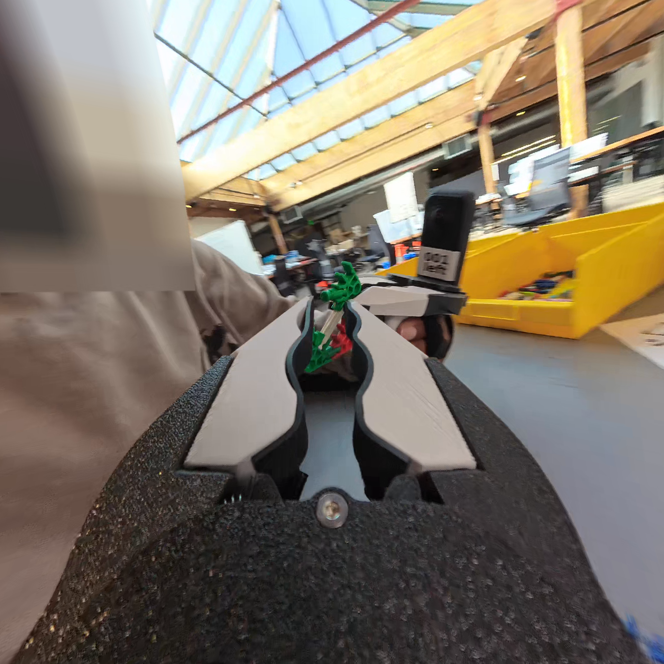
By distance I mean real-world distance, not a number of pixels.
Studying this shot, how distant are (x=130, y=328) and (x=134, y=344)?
1.7cm

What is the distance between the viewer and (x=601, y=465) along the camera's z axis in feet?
0.63

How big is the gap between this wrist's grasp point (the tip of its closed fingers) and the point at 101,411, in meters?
0.20

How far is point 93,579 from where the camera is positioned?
0.152 ft

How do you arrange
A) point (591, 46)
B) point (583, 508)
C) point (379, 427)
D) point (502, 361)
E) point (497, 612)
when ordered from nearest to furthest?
point (497, 612)
point (379, 427)
point (583, 508)
point (502, 361)
point (591, 46)

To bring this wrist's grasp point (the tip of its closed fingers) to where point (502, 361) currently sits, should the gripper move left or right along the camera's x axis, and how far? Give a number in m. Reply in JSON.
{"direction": "right", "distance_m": 0.213}

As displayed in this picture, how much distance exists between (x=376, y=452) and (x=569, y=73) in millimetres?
6059

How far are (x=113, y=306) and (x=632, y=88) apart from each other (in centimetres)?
822.1

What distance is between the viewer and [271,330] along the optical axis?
0.11 meters

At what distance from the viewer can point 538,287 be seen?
511 mm

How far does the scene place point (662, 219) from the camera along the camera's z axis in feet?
1.13

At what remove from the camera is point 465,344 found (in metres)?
0.42

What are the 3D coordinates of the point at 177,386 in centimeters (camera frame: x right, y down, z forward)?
(-15.3, 5.4, 27.5)

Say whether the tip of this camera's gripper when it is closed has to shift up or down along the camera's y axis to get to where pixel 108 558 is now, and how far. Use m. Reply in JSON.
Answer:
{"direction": "down", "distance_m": 0.054}

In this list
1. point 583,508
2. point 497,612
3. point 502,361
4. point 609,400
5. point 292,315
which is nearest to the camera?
point 497,612

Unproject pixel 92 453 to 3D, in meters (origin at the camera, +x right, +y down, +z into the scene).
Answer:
(-0.171, 0.087, 0.199)

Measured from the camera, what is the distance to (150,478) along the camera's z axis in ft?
0.20

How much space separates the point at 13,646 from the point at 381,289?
282 millimetres

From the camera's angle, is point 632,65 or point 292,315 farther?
point 632,65

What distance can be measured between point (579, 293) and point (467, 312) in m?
0.15

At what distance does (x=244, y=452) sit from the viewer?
66 millimetres

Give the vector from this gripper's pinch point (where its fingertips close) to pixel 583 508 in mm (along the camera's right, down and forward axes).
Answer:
(154, 122, 17)

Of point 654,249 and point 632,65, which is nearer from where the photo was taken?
point 654,249

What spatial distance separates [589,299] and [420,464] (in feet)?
1.26

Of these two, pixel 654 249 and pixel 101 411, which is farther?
pixel 654 249

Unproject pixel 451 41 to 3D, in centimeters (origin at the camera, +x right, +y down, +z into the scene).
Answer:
(172.6, -418.7, 401.3)

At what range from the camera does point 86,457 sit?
0.642 ft
